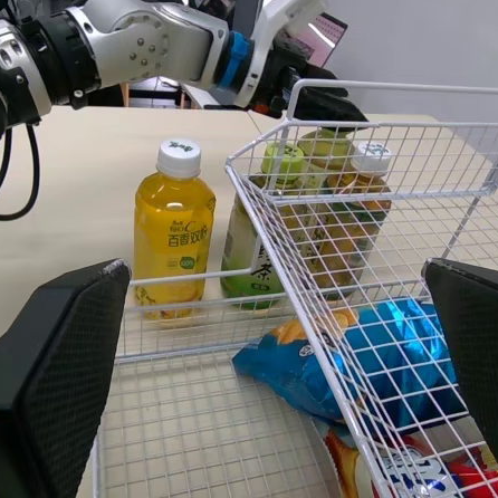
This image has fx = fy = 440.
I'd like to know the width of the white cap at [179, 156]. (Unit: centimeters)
2.8 cm
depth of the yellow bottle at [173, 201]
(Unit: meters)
That's 0.301 m.
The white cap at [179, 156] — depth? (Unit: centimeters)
I'd say 28.5 cm.
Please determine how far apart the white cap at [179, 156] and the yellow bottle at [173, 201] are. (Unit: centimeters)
Somewhere around 3.3 cm.
